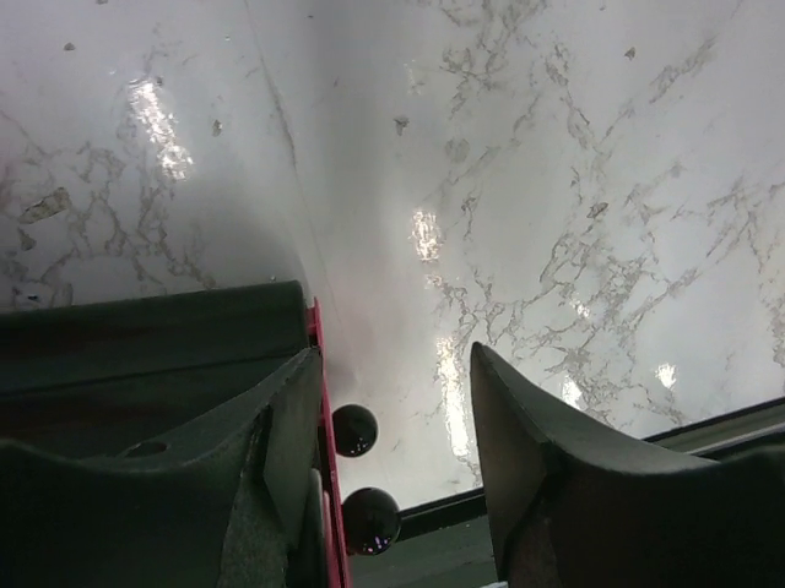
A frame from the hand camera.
Prompt: To grab the dark knob located at (372, 515), do I steer left or right?
Response: left

